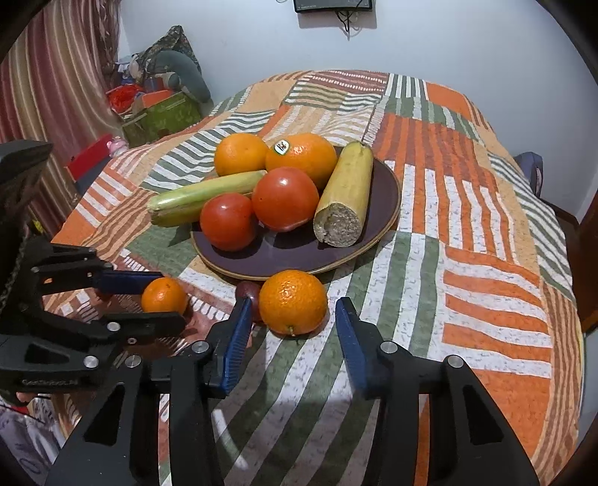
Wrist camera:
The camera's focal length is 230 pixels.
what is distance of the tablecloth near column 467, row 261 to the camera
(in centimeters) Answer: 14.1 centimetres.
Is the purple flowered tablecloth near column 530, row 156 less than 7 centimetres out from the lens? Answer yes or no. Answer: This photo doesn't show any purple flowered tablecloth.
